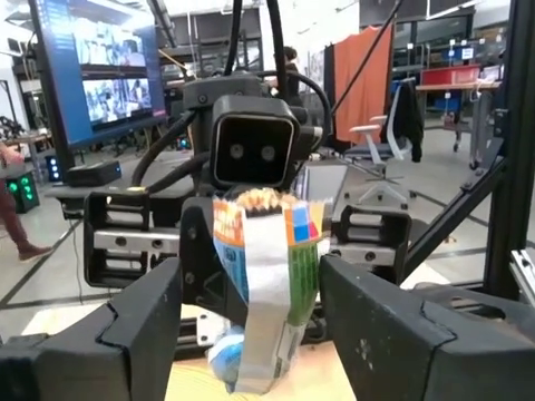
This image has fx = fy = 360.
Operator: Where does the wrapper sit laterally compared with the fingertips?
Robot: Right by 0.2 in
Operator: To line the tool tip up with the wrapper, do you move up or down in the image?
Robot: Up
